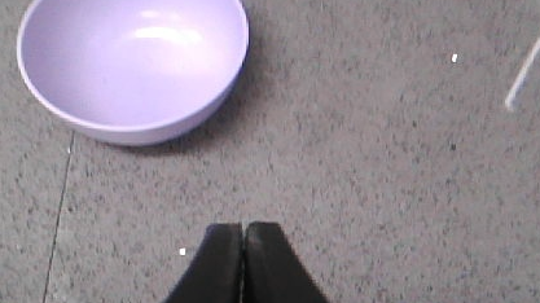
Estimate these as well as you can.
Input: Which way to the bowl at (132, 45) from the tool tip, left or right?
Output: Left for the bowl at (132, 45).
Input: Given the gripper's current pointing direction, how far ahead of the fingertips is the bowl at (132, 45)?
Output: Approximately 0.310 meters.
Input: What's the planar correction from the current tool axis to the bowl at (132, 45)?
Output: The gripper should go 0.070 meters left and 0.042 meters down.
